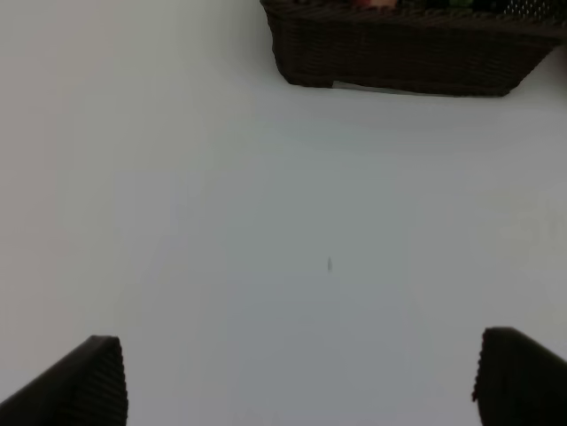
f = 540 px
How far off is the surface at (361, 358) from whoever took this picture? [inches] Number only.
14.9

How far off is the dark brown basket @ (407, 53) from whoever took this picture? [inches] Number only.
18.9

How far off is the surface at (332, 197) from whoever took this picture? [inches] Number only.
17.9

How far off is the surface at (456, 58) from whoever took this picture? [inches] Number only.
19.1

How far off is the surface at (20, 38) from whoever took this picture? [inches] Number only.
20.8

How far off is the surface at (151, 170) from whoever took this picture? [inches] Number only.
17.9

